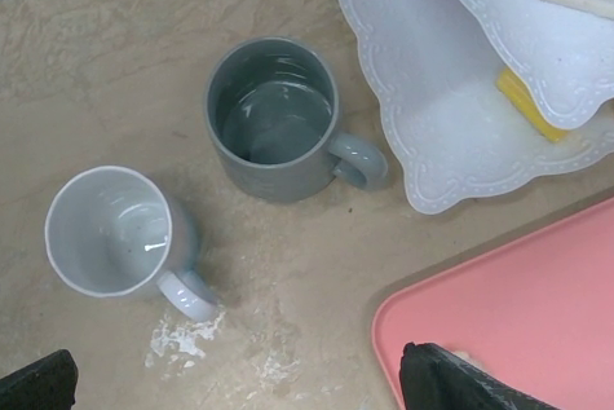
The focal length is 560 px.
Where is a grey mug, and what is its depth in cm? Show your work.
Location: (257, 105)
Endpoints: (232, 49), (320, 189)
Apparent size = sqrt((320 - 232)^2 + (189 - 49)^2) = 165 px
Actual size ≈ 11.6 cm
Distance from the camera = focal length * actual size / apparent size = 560 * 11.6 / 165 = 39.4 cm
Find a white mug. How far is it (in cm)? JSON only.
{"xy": [120, 230], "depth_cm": 44.5}
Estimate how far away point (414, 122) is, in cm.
42.6
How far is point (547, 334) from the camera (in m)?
0.408
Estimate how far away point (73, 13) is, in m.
0.474
